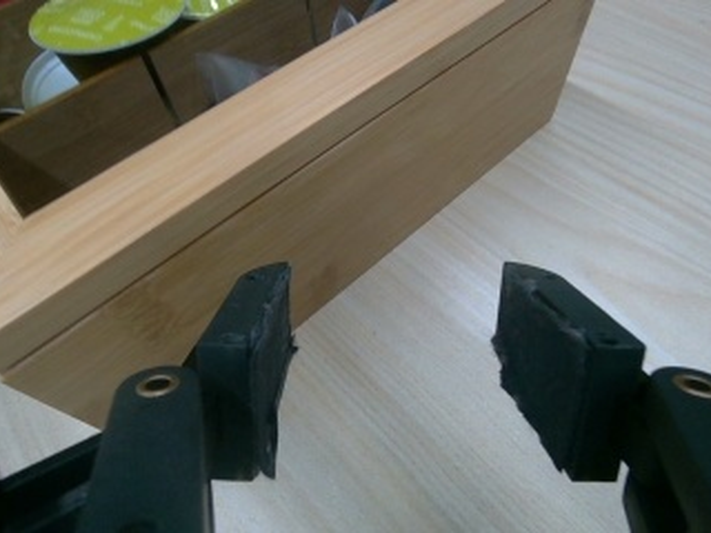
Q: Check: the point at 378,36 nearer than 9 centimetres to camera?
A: no
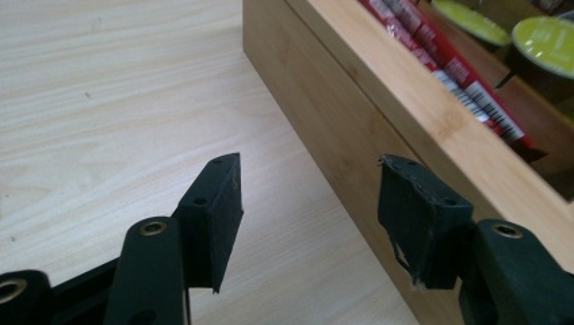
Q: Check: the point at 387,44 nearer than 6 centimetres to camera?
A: no
